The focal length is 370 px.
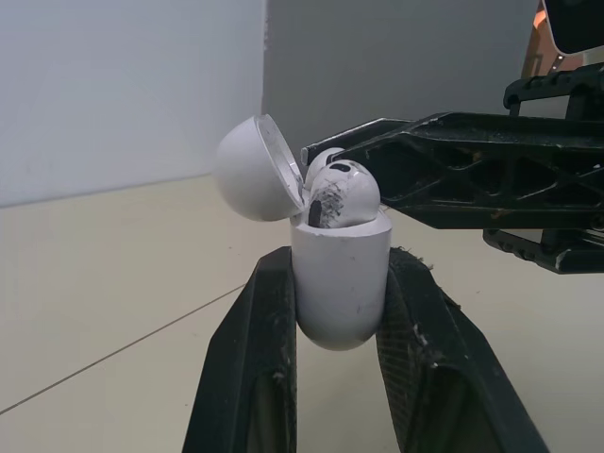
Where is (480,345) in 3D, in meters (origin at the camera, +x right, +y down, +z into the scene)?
(0.030, 0.020, 0.062)

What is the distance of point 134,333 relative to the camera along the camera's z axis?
268mm

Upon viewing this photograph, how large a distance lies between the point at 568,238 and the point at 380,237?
2.28 inches

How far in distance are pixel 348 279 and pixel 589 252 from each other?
6.7 cm

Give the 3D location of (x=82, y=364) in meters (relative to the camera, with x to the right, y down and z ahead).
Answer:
(-0.142, 0.088, 0.235)

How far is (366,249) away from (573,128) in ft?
0.19

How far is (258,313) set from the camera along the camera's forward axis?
6.6cm

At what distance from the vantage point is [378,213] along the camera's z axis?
0.240 ft

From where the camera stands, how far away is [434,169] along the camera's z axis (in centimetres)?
8.1

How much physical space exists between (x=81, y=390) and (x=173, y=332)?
0.07 meters

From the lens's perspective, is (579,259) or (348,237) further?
(579,259)

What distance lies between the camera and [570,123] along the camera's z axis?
0.273ft

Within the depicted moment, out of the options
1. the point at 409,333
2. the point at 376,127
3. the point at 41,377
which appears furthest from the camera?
the point at 41,377

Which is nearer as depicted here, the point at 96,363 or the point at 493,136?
the point at 493,136

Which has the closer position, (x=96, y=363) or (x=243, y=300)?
(x=243, y=300)

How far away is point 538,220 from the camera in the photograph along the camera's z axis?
0.282 feet

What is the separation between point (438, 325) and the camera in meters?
0.06

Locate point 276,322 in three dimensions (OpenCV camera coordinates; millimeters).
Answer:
(-5, 16, 64)

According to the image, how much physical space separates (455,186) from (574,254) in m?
0.04

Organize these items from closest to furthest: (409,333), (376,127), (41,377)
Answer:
(409,333)
(376,127)
(41,377)

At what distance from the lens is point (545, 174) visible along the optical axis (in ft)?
0.27

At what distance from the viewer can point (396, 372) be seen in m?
0.07
